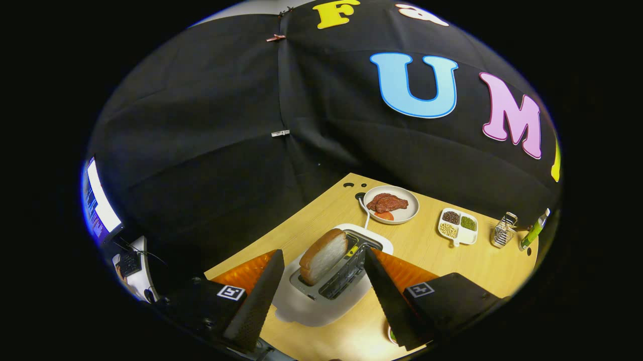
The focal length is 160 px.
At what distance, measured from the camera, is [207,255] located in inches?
24.43

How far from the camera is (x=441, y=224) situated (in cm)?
42.1

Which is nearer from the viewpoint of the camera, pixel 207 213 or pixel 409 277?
pixel 409 277

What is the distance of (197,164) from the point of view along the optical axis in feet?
1.721

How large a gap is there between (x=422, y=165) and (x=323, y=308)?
0.645 m

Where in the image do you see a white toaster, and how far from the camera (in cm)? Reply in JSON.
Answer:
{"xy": [321, 295], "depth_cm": 17.2}

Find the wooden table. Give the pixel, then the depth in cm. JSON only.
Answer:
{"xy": [432, 246], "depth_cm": 37.1}

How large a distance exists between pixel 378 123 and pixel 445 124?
0.281 meters

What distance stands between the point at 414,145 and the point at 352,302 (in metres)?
0.624

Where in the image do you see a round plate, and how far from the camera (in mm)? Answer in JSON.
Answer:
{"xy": [410, 213], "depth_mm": 507}

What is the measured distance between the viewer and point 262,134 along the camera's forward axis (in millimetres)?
723

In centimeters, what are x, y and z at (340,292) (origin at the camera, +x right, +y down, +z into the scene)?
(1.8, 15.9, 17.6)

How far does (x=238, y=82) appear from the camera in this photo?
0.516 metres

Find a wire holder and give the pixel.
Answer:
(504, 229)

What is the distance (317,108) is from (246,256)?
79.0cm

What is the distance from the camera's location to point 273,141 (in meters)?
0.779

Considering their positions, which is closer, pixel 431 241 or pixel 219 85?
pixel 431 241

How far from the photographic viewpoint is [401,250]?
38.6 centimetres

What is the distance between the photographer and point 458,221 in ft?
1.365

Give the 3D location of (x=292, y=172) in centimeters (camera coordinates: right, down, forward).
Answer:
(-19.8, -9.6, 93.1)

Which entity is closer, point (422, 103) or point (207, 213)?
point (422, 103)
